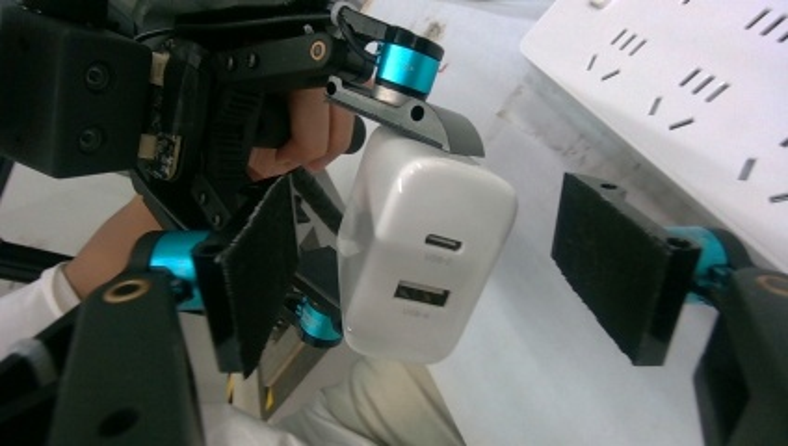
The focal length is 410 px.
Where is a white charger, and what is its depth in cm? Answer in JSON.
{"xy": [430, 210], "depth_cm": 8.3}
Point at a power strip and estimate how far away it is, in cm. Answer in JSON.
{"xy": [671, 65], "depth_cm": 15.8}
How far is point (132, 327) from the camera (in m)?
0.061
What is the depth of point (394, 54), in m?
0.099
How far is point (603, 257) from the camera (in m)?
0.094
